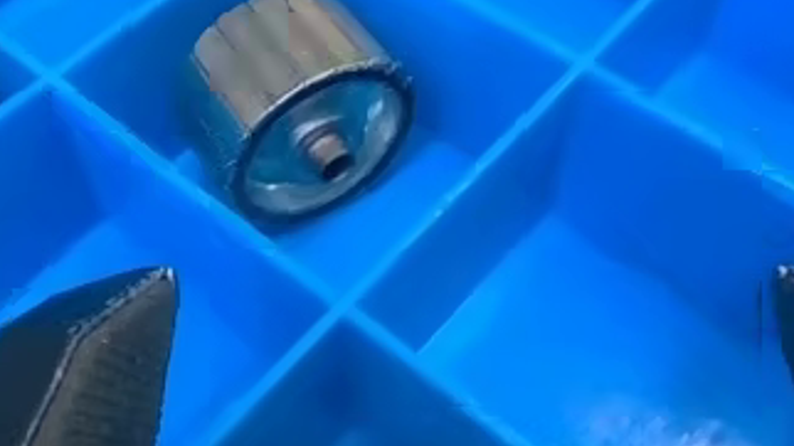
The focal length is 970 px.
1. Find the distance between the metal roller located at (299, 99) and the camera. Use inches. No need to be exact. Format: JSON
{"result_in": 6}
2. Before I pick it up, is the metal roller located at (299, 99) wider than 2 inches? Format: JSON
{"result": false}
